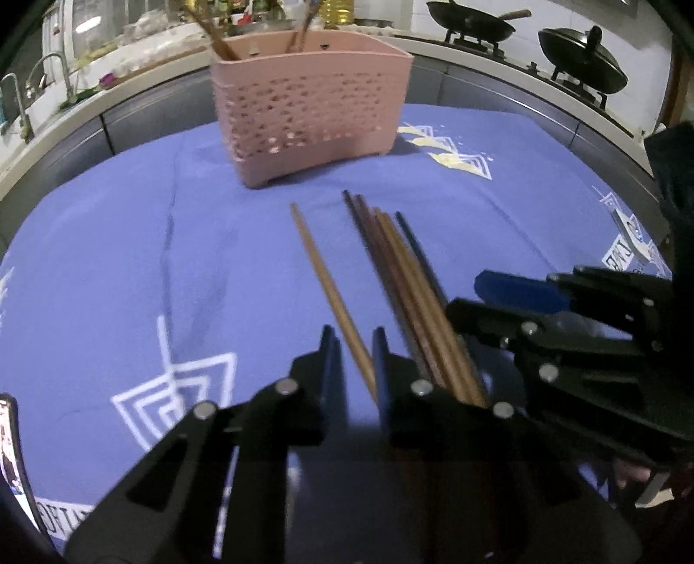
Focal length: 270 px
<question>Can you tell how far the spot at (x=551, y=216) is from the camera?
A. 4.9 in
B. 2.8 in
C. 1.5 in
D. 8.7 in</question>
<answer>D. 8.7 in</answer>
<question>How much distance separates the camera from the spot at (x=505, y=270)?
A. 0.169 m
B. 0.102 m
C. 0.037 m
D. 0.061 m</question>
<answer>A. 0.169 m</answer>
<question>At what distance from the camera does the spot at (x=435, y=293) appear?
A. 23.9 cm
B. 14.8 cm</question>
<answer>B. 14.8 cm</answer>
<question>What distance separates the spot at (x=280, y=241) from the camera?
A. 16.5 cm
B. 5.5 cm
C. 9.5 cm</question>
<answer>A. 16.5 cm</answer>
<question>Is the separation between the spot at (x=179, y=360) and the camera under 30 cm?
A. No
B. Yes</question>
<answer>B. Yes</answer>
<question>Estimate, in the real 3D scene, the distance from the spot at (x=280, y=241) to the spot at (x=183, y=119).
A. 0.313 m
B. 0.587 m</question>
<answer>B. 0.587 m</answer>
